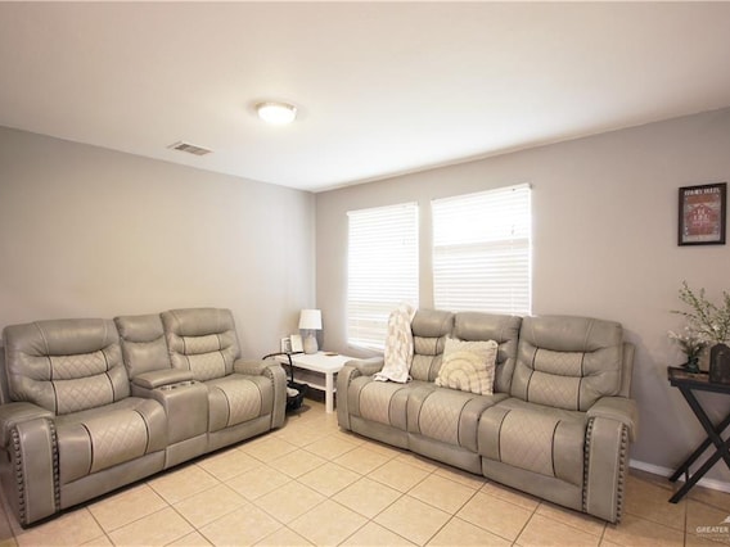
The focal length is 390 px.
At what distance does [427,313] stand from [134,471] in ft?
8.72

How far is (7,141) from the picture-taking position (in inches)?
114

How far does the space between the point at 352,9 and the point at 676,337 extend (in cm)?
292

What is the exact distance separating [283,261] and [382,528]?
327 centimetres

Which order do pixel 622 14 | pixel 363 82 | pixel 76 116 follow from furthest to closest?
1. pixel 76 116
2. pixel 363 82
3. pixel 622 14

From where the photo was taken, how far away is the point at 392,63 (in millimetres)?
2075

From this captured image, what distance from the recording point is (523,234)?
351 cm

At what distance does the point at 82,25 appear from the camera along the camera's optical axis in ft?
5.62

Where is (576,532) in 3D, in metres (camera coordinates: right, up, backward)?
(1.19, -1.46, -2.24)

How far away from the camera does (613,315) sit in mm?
3054

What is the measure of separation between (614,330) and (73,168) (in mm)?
4429

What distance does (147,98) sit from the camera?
2.45 meters

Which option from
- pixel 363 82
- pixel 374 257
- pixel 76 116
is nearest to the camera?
pixel 363 82

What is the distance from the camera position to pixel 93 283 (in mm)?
3338

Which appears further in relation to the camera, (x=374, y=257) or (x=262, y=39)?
(x=374, y=257)

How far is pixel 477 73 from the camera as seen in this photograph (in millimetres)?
2191

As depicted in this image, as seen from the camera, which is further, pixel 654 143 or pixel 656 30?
pixel 654 143

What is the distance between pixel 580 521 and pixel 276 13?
3.11m

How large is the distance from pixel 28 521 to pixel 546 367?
3.49m

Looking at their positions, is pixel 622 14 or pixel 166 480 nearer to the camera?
pixel 622 14

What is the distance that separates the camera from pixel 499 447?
2.61 metres

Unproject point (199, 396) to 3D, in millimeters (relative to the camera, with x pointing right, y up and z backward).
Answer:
(-1283, -953, -3028)

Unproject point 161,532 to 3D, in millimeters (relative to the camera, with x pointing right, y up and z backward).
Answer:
(-1159, -1473, -2215)
